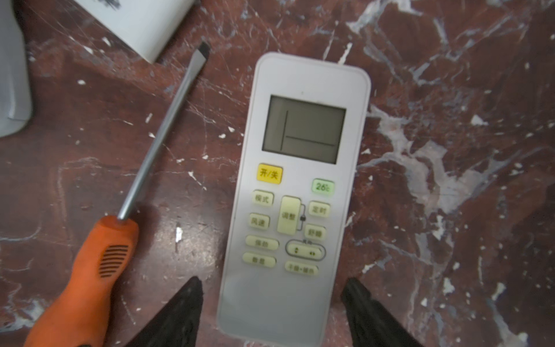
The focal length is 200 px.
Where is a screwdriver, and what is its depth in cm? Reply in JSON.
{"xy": [90, 261], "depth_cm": 9.4}
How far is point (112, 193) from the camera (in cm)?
11.3
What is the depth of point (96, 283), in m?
0.097
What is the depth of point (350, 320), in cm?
8.7
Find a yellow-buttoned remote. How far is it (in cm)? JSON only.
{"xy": [300, 180], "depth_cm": 9.4}
